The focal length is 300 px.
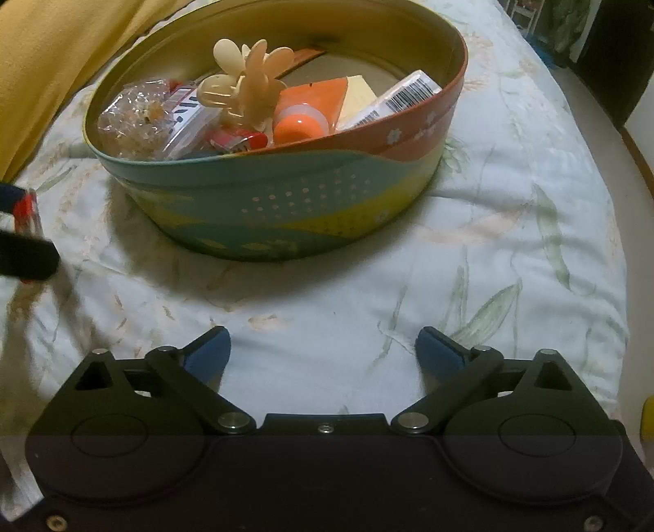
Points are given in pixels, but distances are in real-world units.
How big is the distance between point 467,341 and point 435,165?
114mm

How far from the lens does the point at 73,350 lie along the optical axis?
148 millimetres

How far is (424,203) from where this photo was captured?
196 millimetres

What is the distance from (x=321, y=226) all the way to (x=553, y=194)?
19.5cm

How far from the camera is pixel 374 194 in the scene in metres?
0.16

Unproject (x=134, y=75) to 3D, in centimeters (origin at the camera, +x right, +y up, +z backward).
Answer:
(-18.2, 17.3, -20.6)

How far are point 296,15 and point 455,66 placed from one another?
0.19 m

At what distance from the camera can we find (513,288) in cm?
16.6

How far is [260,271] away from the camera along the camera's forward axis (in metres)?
0.18

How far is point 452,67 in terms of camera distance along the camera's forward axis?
0.604ft

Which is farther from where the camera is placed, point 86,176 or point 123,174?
point 86,176

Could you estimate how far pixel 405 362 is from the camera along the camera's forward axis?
0.15m

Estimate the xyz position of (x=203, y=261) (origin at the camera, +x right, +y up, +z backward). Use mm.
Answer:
(-79, -2, -185)

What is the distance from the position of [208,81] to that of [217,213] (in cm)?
12.1

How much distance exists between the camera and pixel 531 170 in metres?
0.21

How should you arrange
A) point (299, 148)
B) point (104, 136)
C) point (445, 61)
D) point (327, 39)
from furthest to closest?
point (327, 39), point (445, 61), point (104, 136), point (299, 148)

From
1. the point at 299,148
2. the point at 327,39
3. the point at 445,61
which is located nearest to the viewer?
the point at 299,148

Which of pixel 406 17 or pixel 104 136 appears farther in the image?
pixel 406 17

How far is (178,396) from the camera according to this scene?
6.4 centimetres

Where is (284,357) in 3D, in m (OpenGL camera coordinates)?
(-0.023, -0.053, -0.157)

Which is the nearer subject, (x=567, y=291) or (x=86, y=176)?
(x=567, y=291)

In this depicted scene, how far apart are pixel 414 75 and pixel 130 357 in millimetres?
228
